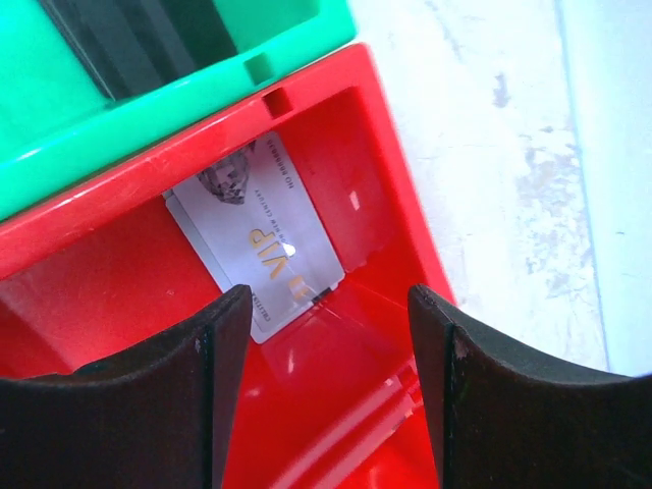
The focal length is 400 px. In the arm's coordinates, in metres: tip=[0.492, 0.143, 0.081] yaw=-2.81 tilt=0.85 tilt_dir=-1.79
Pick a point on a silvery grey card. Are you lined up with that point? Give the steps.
Silvery grey card: pixel (255, 239)
Spot straight below the gripper: (270, 262)
Offset right in the image ≈ -0.007 m
Offset up in the image ≈ 0.012 m
Image right, in the arm's axes = (cos(yaw), sin(yaw)) = (cos(-2.81), sin(-2.81)) = (-0.946, -0.326)
Image up, in the arm's axes = (-sin(yaw), cos(yaw)) = (0.326, -0.946)
Move = offset right * image right + offset up * image up = -0.007 * (-0.946, -0.326) + 0.012 * (0.326, -0.946) = (0.011, -0.009) m
Goal = tip + move = (0.492, 0.143) + (0.011, -0.009) = (0.503, 0.134) m
Distance to move = sqrt(0.011^2 + (-0.009)^2) = 0.014 m
Lined up (within 0.02 m)? 0.014 < 0.02, so yes
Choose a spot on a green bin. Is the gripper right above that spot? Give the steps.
Green bin: pixel (61, 143)
Spot straight below the gripper: (270, 262)
Offset right in the image ≈ -0.078 m
Offset up in the image ≈ 0.052 m
Image right, in the arm's axes = (cos(yaw), sin(yaw)) = (cos(-2.81), sin(-2.81)) = (-0.946, -0.326)
Image up, in the arm's axes = (-sin(yaw), cos(yaw)) = (0.326, -0.946)
Move = offset right * image right + offset up * image up = -0.078 * (-0.946, -0.326) + 0.052 * (0.326, -0.946) = (0.091, -0.024) m
Goal = tip + move = (0.492, 0.143) + (0.091, -0.024) = (0.583, 0.119) m
Distance to move = sqrt(0.091^2 + (-0.024)^2) = 0.094 m
Lined up (within 0.02 m)? 0.094 >= 0.02, so no
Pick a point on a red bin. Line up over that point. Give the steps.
Red bin: pixel (102, 306)
Spot straight below the gripper: (270, 262)
Offset right in the image ≈ -0.074 m
Offset up in the image ≈ -0.010 m
Image right, in the arm's axes = (cos(yaw), sin(yaw)) = (cos(-2.81), sin(-2.81)) = (-0.946, -0.326)
Image up, in the arm's axes = (-sin(yaw), cos(yaw)) = (0.326, -0.946)
Move = offset right * image right + offset up * image up = -0.074 * (-0.946, -0.326) + (-0.010) * (0.326, -0.946) = (0.067, 0.034) m
Goal = tip + move = (0.492, 0.143) + (0.067, 0.034) = (0.559, 0.177) m
Distance to move = sqrt(0.067^2 + 0.034^2) = 0.075 m
Lined up before the move (within 0.02 m)? 0.075 >= 0.02, so no
